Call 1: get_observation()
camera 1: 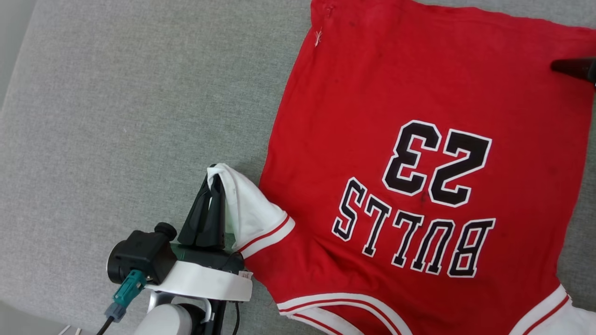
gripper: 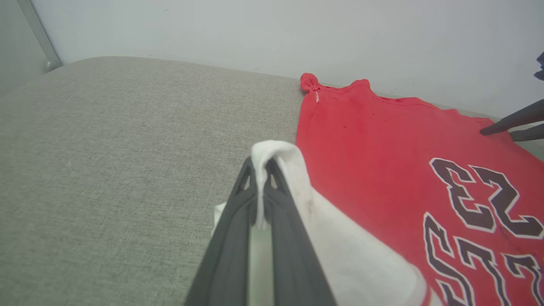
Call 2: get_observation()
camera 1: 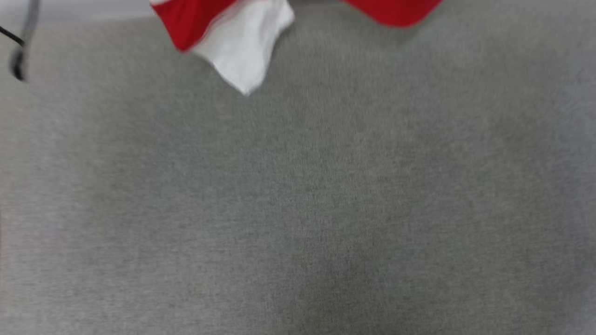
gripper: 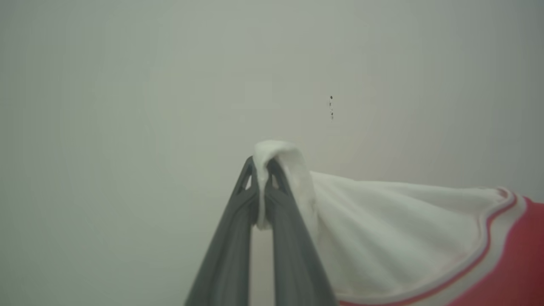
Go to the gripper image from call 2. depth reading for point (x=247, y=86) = 49.3 cm
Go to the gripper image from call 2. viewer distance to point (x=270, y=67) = 50.3 cm
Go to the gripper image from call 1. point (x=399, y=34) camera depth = 46.2 cm
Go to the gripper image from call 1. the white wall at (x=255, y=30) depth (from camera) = 48.2 cm
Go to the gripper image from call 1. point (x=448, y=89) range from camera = 53.2 cm
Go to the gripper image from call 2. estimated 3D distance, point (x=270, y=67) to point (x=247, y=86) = 7.3 cm
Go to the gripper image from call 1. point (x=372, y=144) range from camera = 22.8 cm
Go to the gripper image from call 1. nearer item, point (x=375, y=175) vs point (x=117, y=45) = point (x=375, y=175)
